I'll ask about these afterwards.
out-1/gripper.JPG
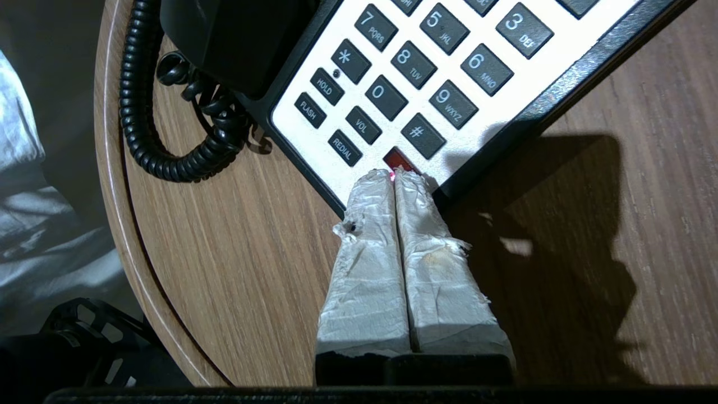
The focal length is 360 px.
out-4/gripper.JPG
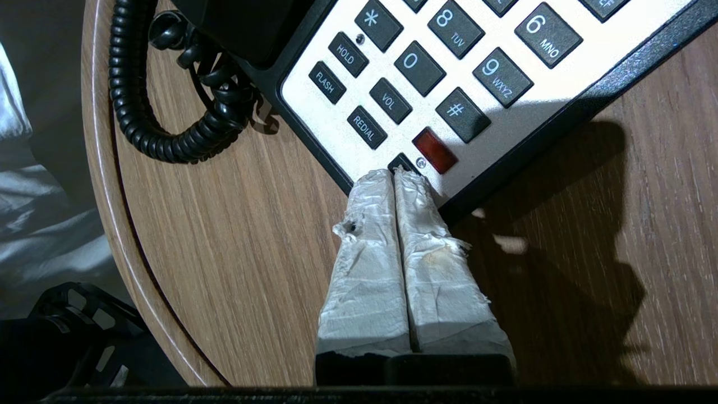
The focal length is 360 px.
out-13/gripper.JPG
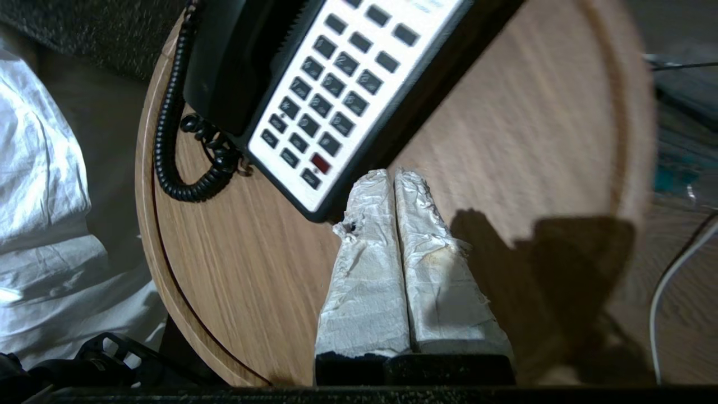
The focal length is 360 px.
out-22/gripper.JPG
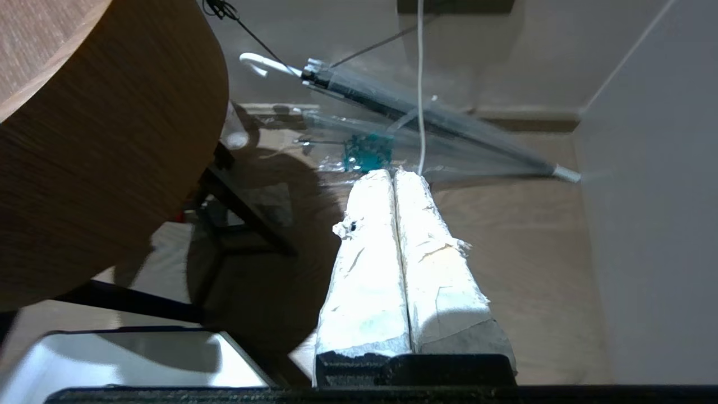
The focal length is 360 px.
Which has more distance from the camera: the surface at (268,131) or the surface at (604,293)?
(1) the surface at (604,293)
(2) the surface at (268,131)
2
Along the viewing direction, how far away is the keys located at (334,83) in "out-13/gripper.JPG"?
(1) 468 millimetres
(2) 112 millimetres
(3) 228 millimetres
3
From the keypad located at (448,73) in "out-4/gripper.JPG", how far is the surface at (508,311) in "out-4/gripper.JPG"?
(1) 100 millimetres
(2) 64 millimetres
1
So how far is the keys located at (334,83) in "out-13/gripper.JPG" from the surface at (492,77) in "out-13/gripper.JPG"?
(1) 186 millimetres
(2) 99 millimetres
2
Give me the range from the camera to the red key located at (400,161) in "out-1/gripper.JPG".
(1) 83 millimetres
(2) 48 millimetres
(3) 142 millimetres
3
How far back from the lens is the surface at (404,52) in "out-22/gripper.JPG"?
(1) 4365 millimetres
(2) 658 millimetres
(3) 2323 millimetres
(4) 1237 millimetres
2
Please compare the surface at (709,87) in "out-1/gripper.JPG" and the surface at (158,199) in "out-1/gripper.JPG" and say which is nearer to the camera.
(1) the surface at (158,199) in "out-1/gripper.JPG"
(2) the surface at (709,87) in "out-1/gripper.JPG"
2
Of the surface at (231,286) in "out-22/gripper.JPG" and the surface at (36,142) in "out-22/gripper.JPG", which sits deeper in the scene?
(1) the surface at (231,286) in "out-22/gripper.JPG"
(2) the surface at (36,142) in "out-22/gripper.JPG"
1
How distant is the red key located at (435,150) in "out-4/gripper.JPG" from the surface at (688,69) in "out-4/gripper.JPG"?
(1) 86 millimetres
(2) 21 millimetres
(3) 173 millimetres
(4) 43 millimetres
1
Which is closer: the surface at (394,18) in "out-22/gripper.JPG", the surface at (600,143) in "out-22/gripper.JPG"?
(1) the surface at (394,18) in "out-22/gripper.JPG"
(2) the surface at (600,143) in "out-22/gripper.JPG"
1
